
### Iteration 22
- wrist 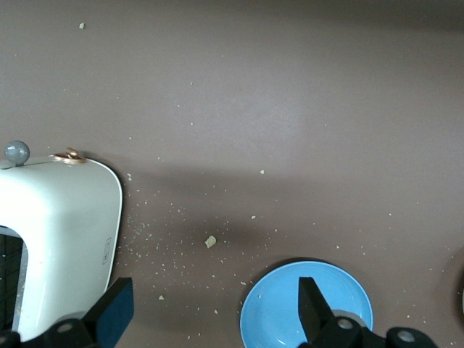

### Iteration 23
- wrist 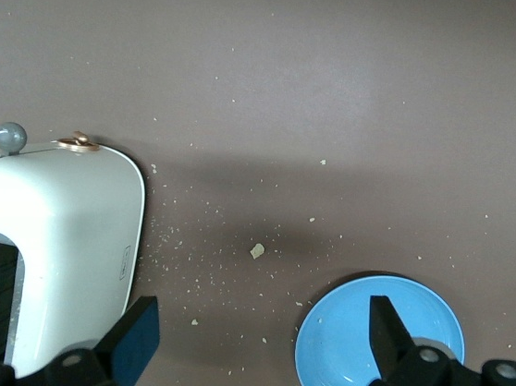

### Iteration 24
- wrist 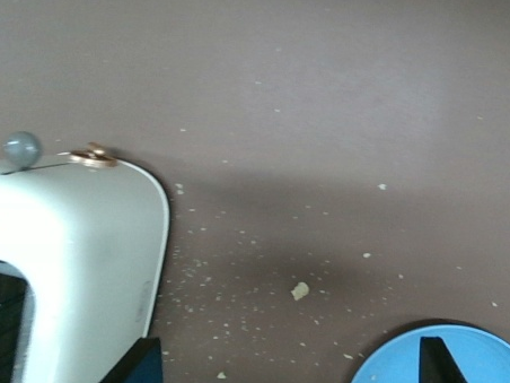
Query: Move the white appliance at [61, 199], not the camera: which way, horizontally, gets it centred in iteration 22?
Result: right
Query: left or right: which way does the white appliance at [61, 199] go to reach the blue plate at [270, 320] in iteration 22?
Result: right
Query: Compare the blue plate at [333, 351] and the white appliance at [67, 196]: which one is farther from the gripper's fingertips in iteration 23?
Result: the blue plate
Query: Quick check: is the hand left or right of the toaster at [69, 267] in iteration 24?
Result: right
